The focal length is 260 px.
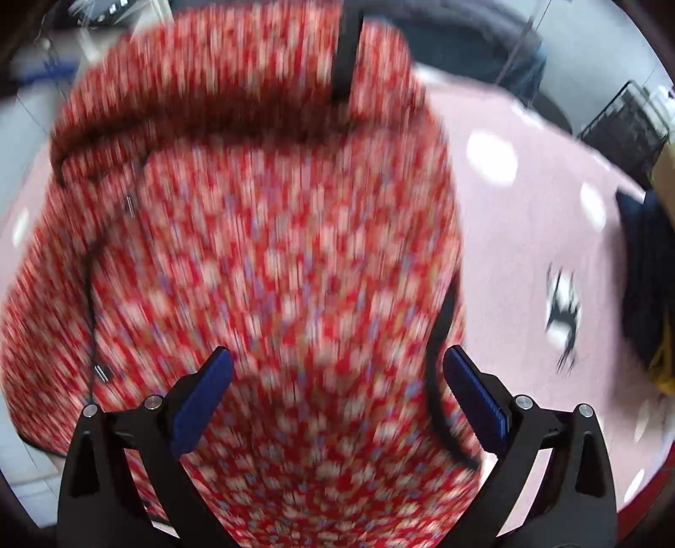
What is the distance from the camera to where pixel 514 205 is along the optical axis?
24.9 cm

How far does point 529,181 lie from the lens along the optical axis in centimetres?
26.1

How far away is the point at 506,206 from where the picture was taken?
24.8 centimetres

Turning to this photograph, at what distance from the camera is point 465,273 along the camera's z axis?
8.86 inches

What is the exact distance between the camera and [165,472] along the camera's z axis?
1.39 inches

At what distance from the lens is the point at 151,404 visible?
2.33 inches

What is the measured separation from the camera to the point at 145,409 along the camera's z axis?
2.20 inches

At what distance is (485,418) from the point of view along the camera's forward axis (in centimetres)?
7.0

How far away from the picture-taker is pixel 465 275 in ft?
0.74
